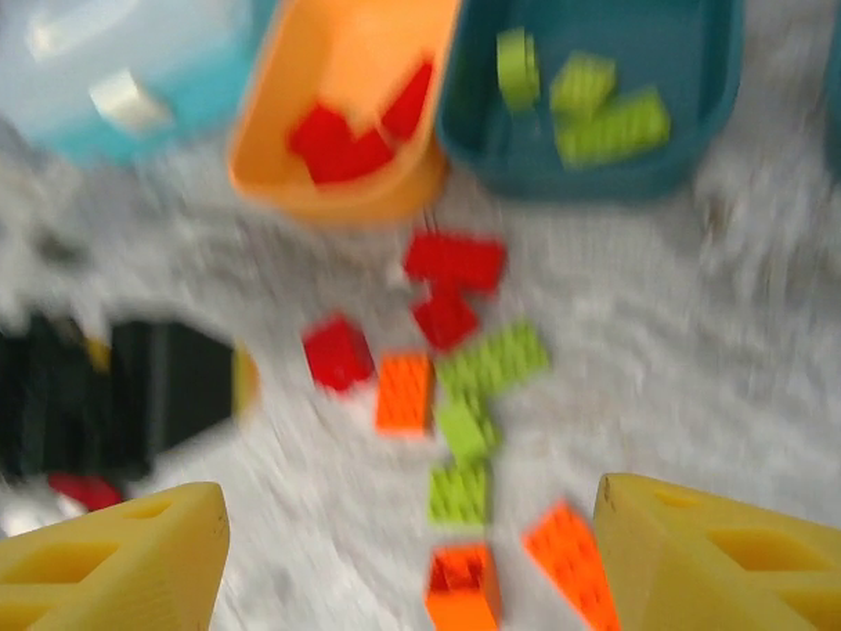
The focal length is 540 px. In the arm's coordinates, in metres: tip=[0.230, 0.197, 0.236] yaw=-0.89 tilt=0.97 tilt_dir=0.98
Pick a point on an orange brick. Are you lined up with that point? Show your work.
Orange brick: at (461, 591)
Spot straight below the gripper: (581, 544)
Gap right in the picture ≈ -0.061 m
Gap up in the picture ≈ -0.019 m
Picture right, in the arm's axes = (cos(yaw), sin(yaw)) = (cos(-0.89), sin(-0.89)) = (0.629, -0.777)
Picture up, in the arm's axes = (-sin(yaw), cos(yaw)) = (0.777, 0.629)
Move = gap right × picture right + gap up × picture up = -0.061 × (0.629, -0.777) + (-0.019) × (0.777, 0.629) = (-0.053, 0.035) m
New position = tip + move = (0.230, 0.197) + (-0.053, 0.035) = (0.177, 0.232) m
Distance to move = √((-0.053)² + 0.035²) = 0.064 m
Lined up (within 0.02 m)? 0.064 ≥ 0.02, so no
